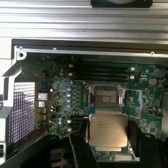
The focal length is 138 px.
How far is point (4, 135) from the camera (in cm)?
20.3
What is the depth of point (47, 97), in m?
0.327
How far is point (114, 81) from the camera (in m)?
0.344
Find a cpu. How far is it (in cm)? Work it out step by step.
Position in the image: (108, 130)
Edges: (107, 150), (108, 107)
Apparent size = √((108 - 107)² + (150 - 107)²) = 43 px
True size ≈ 4.2 cm
Distance from the camera = focal length × true size / apparent size = 138 × 4.2 / 43 = 13.5 cm
